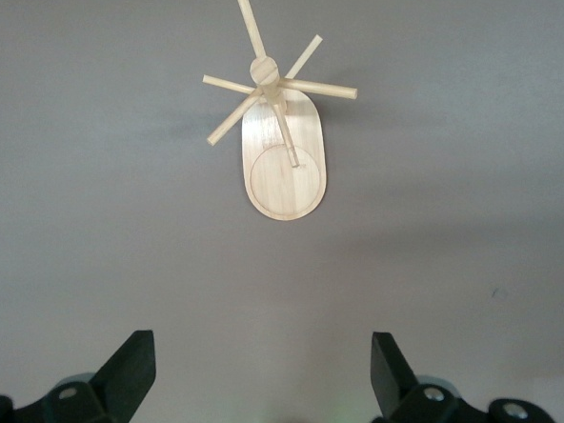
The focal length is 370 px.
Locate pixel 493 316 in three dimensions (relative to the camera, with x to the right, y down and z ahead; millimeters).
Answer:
(380, 190, 655)

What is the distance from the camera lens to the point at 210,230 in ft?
2.13

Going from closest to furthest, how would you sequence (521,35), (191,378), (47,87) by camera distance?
(521,35) < (47,87) < (191,378)

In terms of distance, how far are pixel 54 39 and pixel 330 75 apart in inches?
18.00

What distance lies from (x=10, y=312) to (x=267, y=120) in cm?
59.7

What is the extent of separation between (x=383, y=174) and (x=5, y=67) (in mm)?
659

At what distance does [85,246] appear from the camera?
0.66m

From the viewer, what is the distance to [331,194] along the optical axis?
633 millimetres

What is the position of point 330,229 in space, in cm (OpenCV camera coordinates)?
(8.4, 3.1, 64.2)

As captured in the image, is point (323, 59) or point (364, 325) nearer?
point (323, 59)

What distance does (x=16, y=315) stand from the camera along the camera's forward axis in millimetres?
691

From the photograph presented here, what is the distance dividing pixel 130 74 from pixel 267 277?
1.360 ft

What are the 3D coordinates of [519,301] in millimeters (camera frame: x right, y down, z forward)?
(425, 161, 649)

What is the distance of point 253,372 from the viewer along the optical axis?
27.24 inches

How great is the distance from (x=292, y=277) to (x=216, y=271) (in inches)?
5.39

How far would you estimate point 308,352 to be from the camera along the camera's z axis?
26.79 inches

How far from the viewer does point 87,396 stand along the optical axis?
0.337 feet

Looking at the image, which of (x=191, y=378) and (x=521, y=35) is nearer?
(x=521, y=35)

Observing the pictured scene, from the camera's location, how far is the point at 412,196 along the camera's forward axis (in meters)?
0.63

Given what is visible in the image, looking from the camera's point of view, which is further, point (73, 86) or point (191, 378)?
point (191, 378)

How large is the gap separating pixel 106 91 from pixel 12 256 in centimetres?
34.8

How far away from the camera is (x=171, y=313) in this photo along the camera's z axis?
67.9 centimetres

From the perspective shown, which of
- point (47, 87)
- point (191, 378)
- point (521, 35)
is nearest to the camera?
point (521, 35)
